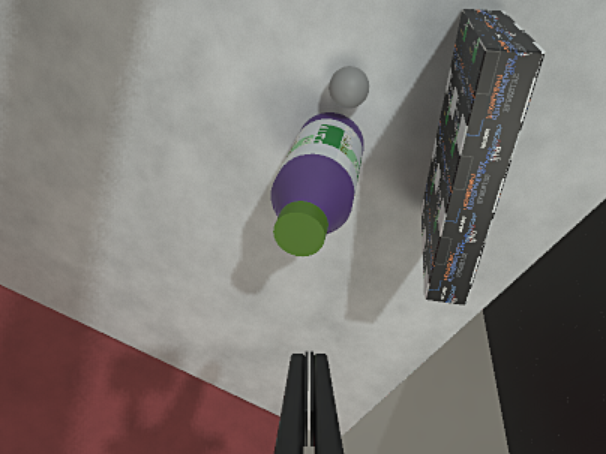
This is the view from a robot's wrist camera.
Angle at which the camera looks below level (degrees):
56
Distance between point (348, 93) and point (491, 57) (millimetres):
120
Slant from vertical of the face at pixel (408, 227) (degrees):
90
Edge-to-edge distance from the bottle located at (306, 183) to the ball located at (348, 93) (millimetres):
11
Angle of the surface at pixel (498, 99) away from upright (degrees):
90
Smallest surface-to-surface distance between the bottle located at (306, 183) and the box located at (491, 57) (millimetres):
52
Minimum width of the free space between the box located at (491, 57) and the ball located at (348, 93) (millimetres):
53
